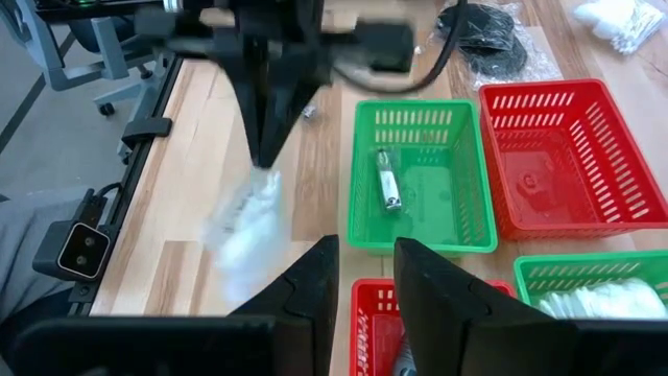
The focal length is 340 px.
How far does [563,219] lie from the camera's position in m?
0.311

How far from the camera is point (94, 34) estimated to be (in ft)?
3.467

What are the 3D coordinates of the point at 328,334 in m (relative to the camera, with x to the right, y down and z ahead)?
(-0.001, 0.035, 0.081)

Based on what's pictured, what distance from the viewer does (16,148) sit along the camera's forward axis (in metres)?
1.612

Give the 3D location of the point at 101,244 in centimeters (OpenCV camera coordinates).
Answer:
(-22.8, 5.4, 33.0)

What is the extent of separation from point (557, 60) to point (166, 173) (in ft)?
1.609

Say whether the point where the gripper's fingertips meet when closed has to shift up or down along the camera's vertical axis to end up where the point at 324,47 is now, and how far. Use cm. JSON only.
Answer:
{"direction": "up", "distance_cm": 10.7}

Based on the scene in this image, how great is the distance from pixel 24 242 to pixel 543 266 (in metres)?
0.810

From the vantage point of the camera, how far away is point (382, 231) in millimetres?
324

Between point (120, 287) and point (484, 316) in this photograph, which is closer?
point (484, 316)

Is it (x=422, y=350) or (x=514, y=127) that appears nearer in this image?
(x=422, y=350)

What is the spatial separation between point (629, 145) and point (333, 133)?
274 millimetres

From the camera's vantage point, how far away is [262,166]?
0.236 meters

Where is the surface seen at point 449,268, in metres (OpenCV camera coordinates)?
(0.027, 0.019, 0.080)

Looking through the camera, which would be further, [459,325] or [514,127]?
[514,127]

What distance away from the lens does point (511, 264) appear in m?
0.298

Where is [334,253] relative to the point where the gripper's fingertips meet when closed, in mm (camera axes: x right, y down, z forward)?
(-10, -1, -18)

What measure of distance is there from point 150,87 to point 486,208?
1.586 m

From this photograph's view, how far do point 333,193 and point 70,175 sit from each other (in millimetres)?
1631

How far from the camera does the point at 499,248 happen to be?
30.7cm

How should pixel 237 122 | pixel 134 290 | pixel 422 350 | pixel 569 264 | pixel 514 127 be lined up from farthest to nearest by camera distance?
1. pixel 237 122
2. pixel 514 127
3. pixel 134 290
4. pixel 569 264
5. pixel 422 350

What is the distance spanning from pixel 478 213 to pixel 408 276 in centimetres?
21.8

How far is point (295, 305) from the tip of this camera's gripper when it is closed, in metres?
0.050

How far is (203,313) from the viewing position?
0.305 meters

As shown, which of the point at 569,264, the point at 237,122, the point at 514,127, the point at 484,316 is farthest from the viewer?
the point at 237,122

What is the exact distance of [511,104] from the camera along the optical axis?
341 millimetres

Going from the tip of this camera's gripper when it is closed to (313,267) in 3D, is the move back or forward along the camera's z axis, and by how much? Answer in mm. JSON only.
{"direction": "back", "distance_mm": 29}
